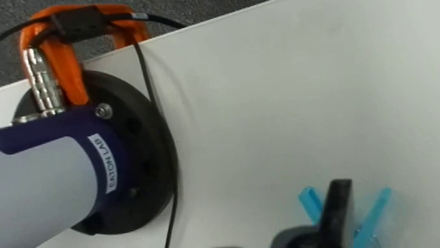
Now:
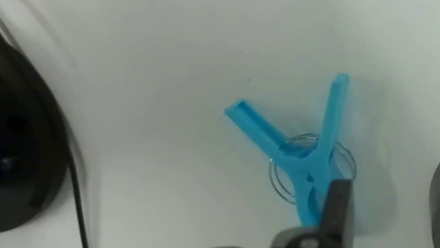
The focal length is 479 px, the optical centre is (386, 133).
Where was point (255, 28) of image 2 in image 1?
[334, 143]
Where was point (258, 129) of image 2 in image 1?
[317, 213]
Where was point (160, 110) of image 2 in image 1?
[250, 179]
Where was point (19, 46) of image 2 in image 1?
[163, 112]
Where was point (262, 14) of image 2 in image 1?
[342, 136]
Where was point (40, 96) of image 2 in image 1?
[170, 152]
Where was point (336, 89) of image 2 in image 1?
[381, 200]
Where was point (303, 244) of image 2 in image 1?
on the gripper
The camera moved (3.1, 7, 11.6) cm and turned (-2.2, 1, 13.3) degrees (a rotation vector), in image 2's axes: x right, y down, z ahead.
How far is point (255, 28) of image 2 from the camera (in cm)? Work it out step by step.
Same point in image 1: (334, 143)
Lens distortion: small
With the camera's turn undone = (334, 143) rotated by (2.2, -1, -13.3) degrees = (327, 137)
Parallax in y = 137 − 28 = 109 px
Pixels from centre = 137 − 133 = 4 px
Depth = (focal length × move down − pixels from centre × move ahead) / parallax = (479 × 7 − 4 × 11.6) / 109 = (3353 − 46.4) / 109 = 3306.6 / 109 = 30.3 cm
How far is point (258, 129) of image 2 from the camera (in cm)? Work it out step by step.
Same point in image 1: (317, 213)
Lens distortion: small
With the camera's turn undone = (317, 213) rotated by (2.2, -1, -13.3) degrees = (327, 209)
Parallax in y = 209 − 129 = 80 px
Pixels from centre = 209 − 133 = 76 px
Depth = (focal length × move down − pixels from centre × move ahead) / parallax = (479 × 7 − 76 × 11.6) / 80 = (3353 − 881.6) / 80 = 2471.4 / 80 = 30.9 cm
